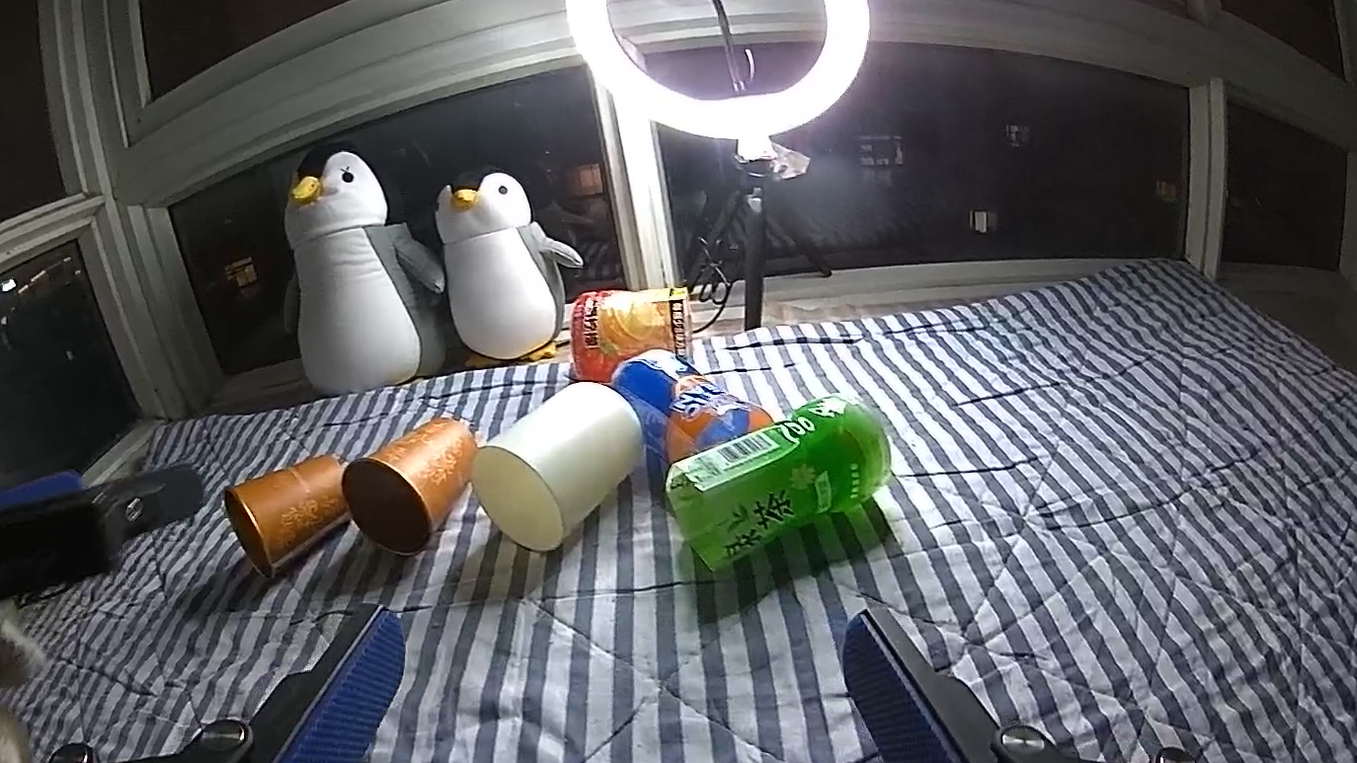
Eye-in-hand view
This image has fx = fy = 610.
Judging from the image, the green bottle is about 126 millimetres long.
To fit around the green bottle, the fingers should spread 56 millimetres.
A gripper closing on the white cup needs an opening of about 68 millimetres.
